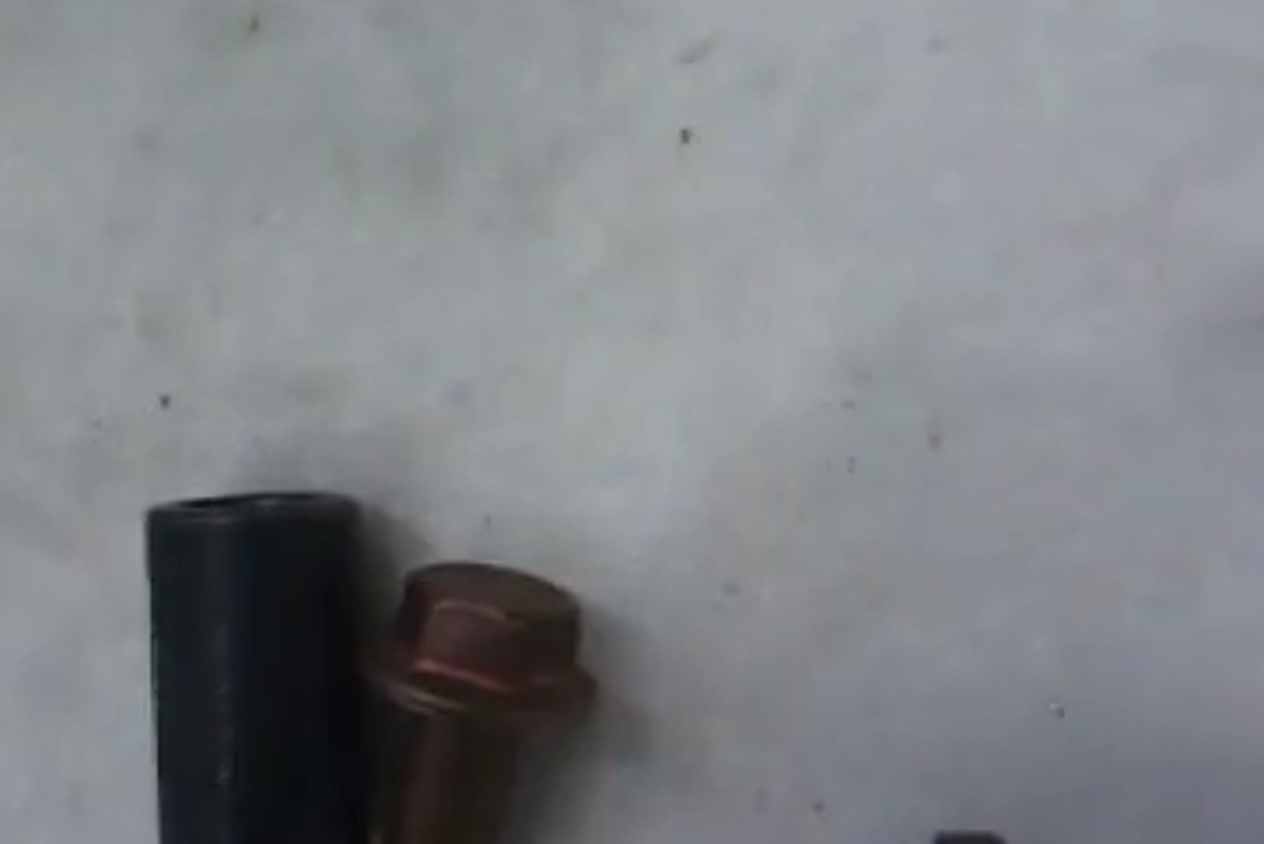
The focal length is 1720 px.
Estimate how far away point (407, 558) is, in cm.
15.0
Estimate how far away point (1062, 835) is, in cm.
14.7
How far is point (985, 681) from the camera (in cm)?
14.7
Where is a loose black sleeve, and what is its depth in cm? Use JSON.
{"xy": [257, 702], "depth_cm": 13.7}
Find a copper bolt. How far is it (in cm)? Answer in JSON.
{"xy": [446, 835], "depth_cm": 14.1}
